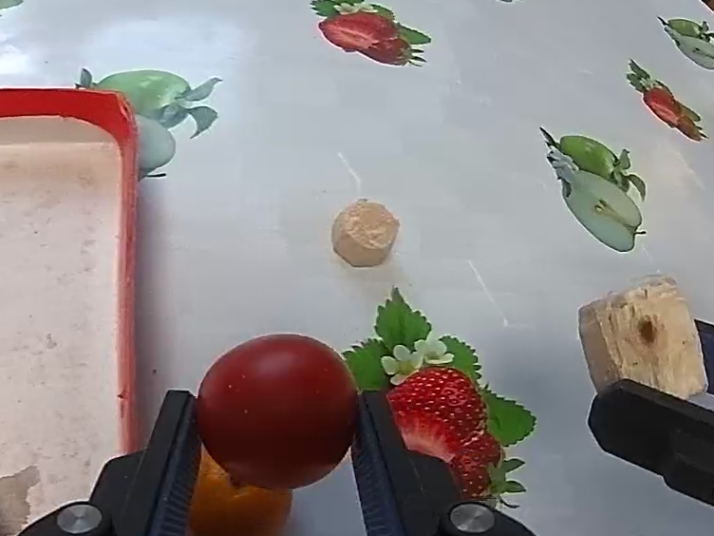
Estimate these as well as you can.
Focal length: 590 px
The real width of the red cherry tomato at pixel (279,399) is roughly 3.2 cm.
The distance between the lens and the orange fruit at pixel (232,515) is 15.5 cm.
In the real scene, the orange fruit at pixel (232,515) and the red cherry tomato at pixel (279,399) are separated by 6.6 cm, point to point.
